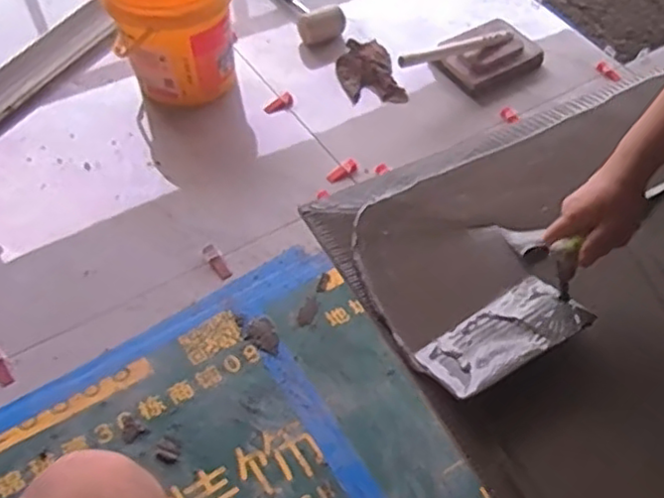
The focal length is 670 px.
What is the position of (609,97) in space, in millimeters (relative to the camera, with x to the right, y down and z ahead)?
(394, -215, 931)

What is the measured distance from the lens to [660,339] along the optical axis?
0.680m

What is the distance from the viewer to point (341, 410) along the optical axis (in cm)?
103.8

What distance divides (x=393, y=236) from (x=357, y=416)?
0.362m

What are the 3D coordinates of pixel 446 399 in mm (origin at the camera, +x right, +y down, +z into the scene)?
(113, 149, 649)

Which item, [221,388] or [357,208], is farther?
[221,388]

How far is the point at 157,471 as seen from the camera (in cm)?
98.4

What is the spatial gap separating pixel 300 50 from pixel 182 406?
0.920 meters

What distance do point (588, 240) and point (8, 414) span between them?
87.1 centimetres

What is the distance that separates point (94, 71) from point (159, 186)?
39.1 cm

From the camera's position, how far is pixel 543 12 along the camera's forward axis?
167.1cm

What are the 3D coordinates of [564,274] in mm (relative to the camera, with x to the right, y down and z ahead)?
(245, 26, 686)

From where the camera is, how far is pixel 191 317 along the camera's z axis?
1149mm

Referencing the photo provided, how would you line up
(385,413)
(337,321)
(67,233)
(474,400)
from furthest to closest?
(67,233), (337,321), (385,413), (474,400)

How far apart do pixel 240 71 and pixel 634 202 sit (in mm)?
1050

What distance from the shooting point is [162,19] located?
1.311m

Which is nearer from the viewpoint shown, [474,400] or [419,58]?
[474,400]

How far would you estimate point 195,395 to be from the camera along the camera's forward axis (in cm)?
106.7

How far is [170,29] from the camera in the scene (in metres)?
1.326

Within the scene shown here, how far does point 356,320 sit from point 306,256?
0.177 m

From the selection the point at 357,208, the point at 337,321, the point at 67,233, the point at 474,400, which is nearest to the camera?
the point at 474,400

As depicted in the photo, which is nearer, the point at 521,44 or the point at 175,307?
the point at 175,307

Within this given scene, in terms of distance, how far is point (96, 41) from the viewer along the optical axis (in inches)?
62.32
